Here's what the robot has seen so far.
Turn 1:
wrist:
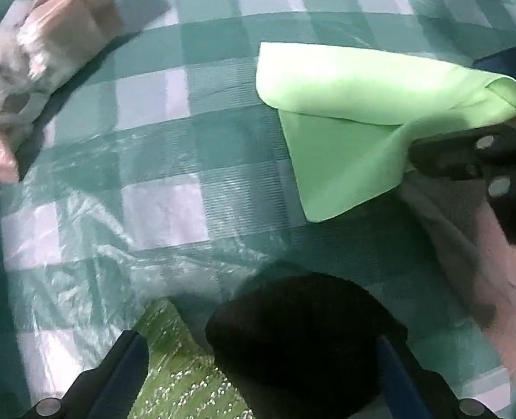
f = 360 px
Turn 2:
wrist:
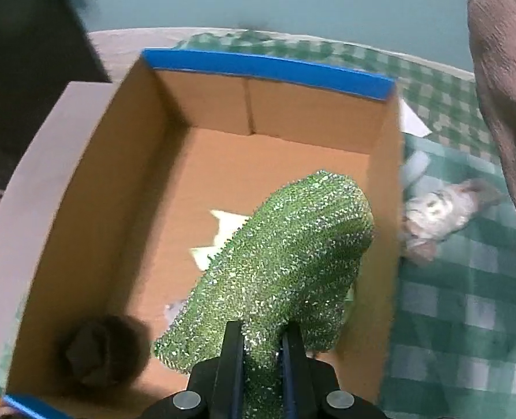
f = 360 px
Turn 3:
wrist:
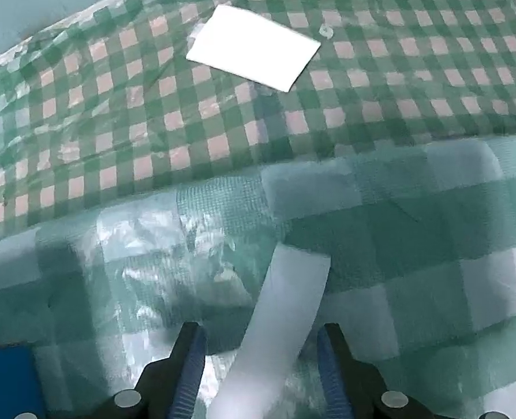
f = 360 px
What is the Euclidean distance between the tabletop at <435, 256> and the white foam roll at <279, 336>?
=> About 0.068 m.
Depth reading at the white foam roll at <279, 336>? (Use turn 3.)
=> About 0.113 m.
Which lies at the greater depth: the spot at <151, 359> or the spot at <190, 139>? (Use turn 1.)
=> The spot at <190, 139>.
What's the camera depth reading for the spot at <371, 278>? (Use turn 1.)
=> About 0.147 m.
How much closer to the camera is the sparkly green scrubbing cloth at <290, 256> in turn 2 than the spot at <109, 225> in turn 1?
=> 0.033 m.
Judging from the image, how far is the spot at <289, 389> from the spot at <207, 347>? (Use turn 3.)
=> About 0.034 m.
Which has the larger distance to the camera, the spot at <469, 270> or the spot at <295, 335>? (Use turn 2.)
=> The spot at <469, 270>.
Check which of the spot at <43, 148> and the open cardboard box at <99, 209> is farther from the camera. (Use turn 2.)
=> The spot at <43, 148>.
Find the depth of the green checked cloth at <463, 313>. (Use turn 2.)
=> About 0.281 m.
